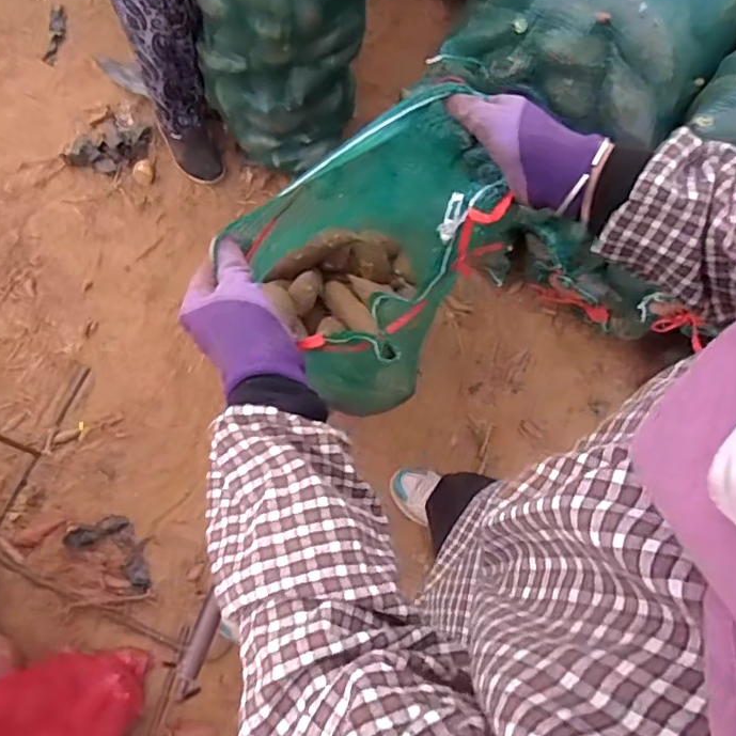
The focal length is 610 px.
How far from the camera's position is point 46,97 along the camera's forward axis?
5.471 feet

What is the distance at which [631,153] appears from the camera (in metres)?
0.94

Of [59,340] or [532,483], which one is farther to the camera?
[59,340]

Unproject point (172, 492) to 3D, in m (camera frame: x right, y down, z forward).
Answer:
(-0.418, 0.264, 1.288)

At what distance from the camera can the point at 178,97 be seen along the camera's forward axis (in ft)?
4.46

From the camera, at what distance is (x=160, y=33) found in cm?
117.7

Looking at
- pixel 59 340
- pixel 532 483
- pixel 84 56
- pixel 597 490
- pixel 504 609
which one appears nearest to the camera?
pixel 597 490

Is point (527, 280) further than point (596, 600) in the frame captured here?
Yes

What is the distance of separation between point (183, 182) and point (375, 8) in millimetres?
802

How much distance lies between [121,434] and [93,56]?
1119 millimetres

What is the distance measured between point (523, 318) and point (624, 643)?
4.321ft

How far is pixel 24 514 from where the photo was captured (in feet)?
4.10

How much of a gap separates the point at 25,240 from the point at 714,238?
1.52 m

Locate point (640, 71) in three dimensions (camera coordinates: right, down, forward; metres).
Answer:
(0.381, -0.419, 0.869)

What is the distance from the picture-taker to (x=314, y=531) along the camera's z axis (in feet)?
1.09

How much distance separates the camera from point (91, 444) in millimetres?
1305

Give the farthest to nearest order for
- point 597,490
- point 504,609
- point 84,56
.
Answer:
point 84,56 > point 504,609 > point 597,490

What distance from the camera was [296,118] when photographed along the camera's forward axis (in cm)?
135.5

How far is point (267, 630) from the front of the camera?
316 mm

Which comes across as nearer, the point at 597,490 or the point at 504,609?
the point at 597,490

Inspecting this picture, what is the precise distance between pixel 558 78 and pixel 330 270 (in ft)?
1.53

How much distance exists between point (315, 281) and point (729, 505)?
896 mm

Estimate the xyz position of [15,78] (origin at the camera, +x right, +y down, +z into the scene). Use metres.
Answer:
(-1.041, -0.855, 1.678)
